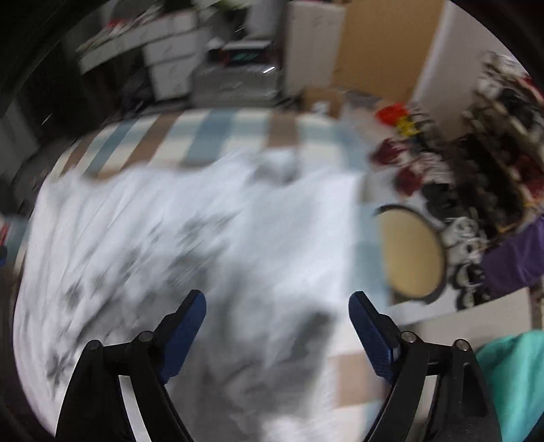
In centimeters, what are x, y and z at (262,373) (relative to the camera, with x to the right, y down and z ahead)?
(-1.3, 11.4, 14.7)

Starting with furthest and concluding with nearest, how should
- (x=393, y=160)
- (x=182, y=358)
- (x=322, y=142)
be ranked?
(x=393, y=160) → (x=322, y=142) → (x=182, y=358)

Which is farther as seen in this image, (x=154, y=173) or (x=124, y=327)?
(x=154, y=173)

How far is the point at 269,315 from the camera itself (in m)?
0.151

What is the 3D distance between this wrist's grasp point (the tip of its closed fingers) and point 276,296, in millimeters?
26

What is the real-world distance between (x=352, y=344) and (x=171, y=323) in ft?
0.536

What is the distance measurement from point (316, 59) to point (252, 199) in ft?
3.888

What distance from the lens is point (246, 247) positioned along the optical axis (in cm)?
17.3

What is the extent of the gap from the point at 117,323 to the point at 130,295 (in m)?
0.031

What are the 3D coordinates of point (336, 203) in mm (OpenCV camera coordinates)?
(55, -31, 192)

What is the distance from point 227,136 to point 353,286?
0.944 feet

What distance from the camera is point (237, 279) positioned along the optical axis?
0.532 feet

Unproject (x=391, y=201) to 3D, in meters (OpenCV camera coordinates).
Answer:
(0.490, -0.149, 0.813)

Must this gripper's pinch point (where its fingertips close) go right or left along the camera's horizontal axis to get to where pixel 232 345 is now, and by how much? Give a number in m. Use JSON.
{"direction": "left", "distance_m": 0.038}

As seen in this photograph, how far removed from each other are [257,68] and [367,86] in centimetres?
113.4

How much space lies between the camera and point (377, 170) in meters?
0.900

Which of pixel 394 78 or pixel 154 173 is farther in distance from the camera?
pixel 394 78

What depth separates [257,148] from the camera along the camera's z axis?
0.295m

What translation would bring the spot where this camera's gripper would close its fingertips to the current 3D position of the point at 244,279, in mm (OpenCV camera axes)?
(-28, -2, 32)

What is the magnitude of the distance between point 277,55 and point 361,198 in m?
1.108

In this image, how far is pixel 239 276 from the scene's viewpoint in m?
0.163

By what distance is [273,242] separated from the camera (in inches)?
6.75

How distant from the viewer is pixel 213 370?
148 millimetres

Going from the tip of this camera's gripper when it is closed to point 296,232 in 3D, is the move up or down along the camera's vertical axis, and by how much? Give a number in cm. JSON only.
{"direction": "up", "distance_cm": 4.0}

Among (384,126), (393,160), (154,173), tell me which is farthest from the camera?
(384,126)

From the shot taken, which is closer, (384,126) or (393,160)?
(393,160)

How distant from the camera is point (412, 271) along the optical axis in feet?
1.237
